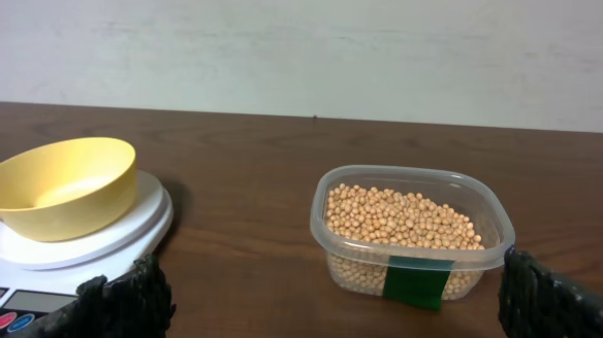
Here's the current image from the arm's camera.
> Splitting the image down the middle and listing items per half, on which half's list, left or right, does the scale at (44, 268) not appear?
right
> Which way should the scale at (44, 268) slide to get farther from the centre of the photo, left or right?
left
